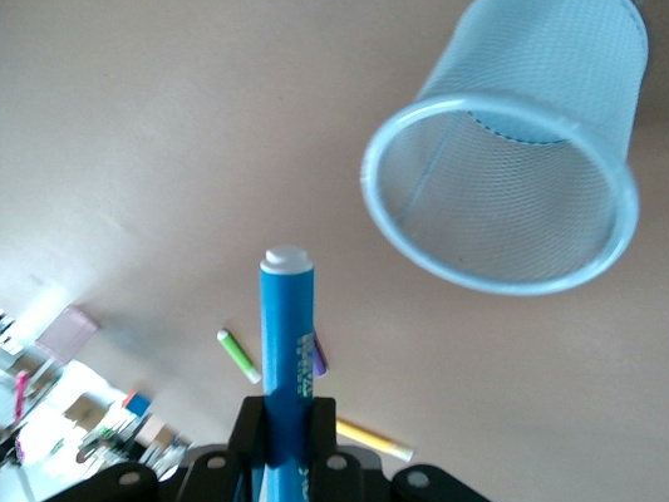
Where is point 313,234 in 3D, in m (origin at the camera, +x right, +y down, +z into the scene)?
(-0.018, -0.014, 0.397)

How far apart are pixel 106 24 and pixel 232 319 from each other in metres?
0.39

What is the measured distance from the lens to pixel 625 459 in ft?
1.46

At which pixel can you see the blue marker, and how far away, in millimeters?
(288, 349), 135 millimeters

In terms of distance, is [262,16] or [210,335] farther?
[210,335]

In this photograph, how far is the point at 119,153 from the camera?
1.443 ft

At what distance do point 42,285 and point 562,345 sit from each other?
996mm

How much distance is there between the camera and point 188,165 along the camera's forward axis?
404 millimetres

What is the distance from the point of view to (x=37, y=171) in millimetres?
555

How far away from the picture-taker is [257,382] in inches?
31.13

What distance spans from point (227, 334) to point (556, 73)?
59.5 centimetres

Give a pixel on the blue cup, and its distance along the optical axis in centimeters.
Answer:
(510,160), 23.5 centimeters

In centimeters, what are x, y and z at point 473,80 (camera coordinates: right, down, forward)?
(4.0, -4.9, 14.0)

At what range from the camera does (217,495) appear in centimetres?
10.5

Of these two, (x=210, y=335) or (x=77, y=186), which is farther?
(x=210, y=335)

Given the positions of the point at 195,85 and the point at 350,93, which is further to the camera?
the point at 195,85

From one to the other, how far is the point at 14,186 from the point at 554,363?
663 millimetres

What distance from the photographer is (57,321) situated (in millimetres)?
993

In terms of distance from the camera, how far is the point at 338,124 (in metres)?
0.30
